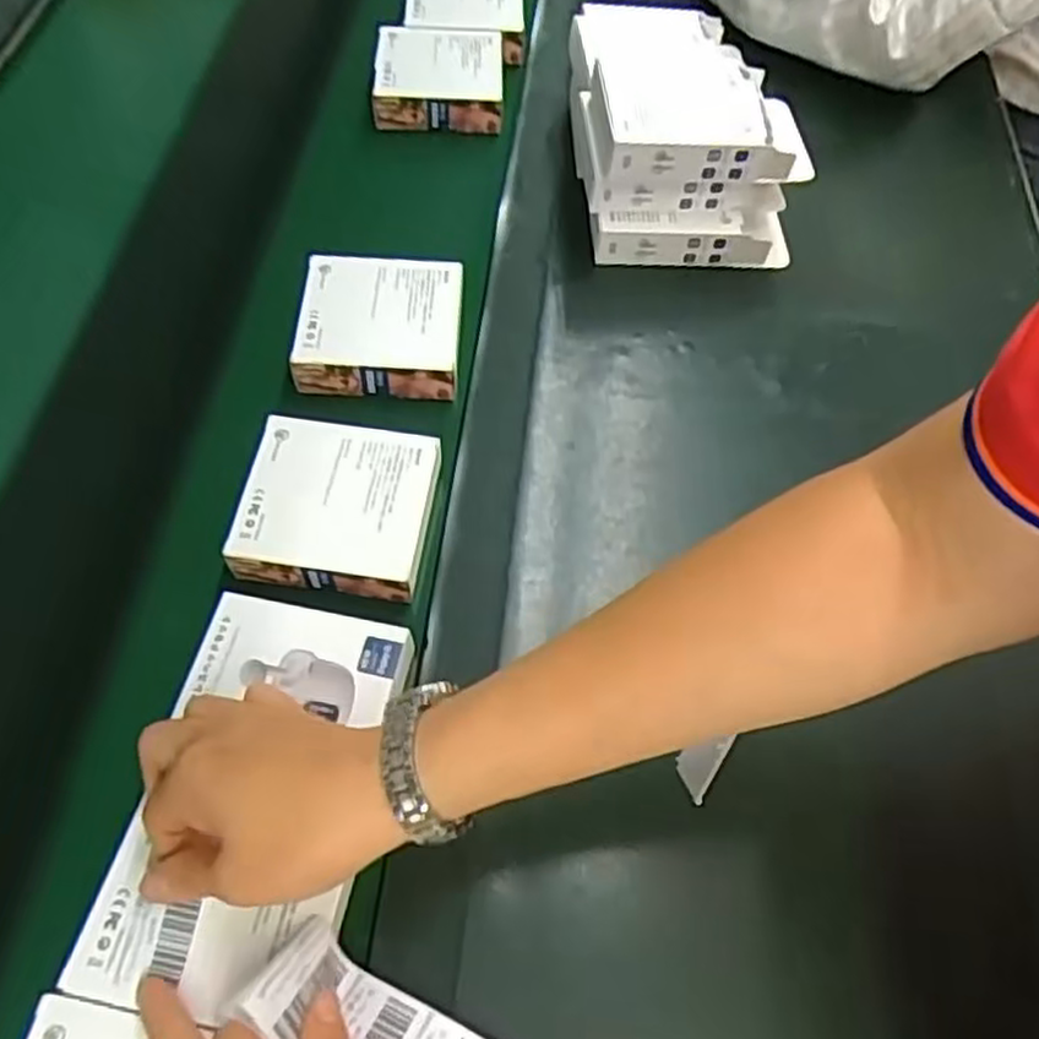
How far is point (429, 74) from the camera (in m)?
0.66
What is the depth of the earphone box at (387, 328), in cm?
53.9
